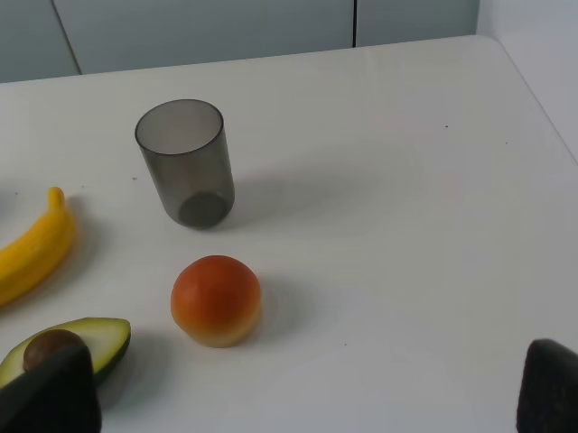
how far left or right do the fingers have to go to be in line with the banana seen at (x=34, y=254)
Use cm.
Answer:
20.6 centimetres left
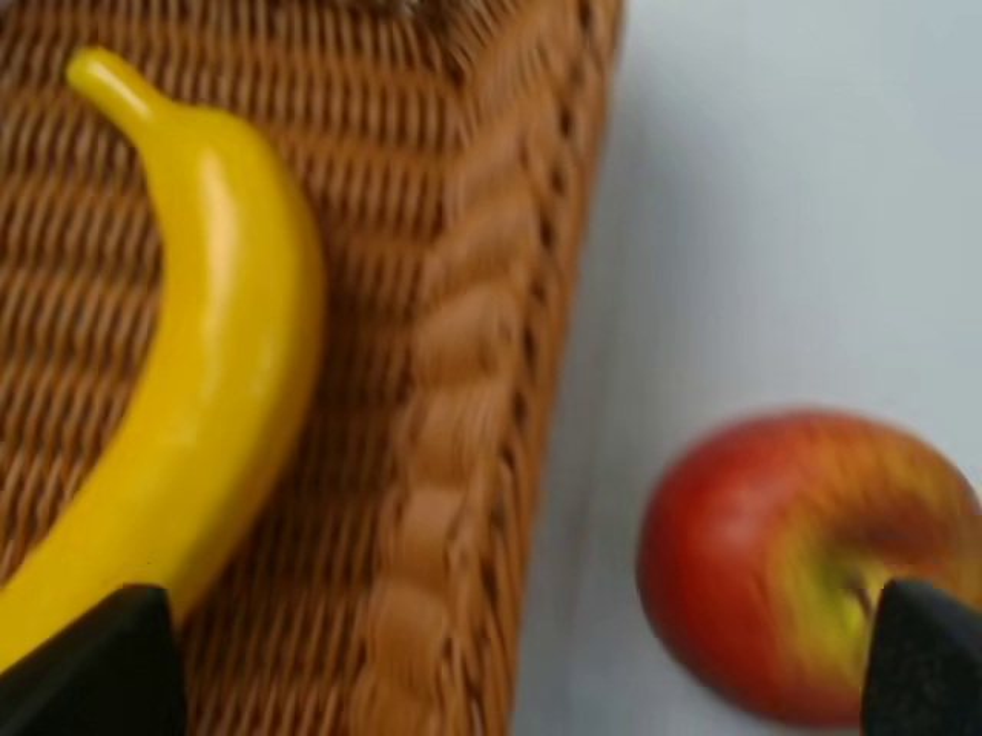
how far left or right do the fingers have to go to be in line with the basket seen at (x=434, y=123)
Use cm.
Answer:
1.9 centimetres left
